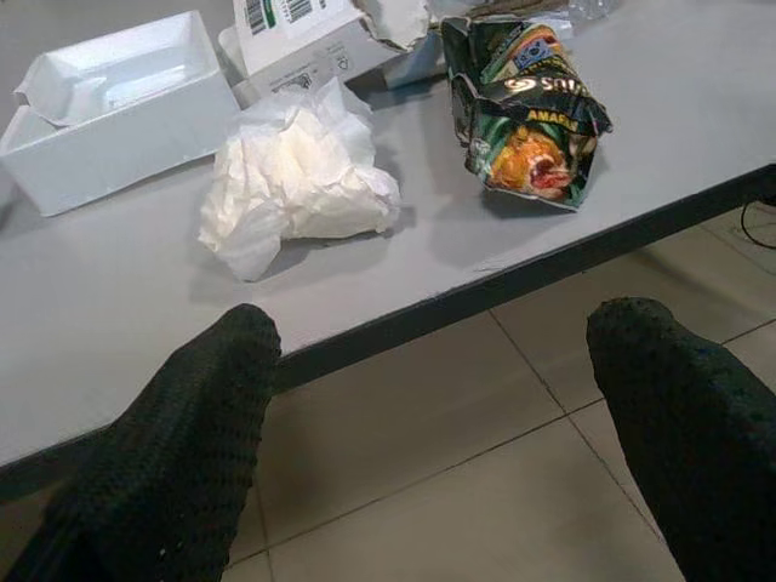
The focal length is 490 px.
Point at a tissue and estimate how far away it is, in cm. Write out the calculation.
Position in the image: (298, 182)
Edge pixels: (200, 211), (372, 145)
Size in the image = √((372 - 200)² + (211 - 145)²) = 184 px
Real size ≈ 6.6 cm
Distance = focal length · real size / size in the image = 490 · 6.6 / 184 = 17.6 cm
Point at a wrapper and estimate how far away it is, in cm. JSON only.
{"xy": [526, 114], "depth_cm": 16.4}
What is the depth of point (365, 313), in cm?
16.1
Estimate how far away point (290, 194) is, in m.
0.169
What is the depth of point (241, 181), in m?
0.173
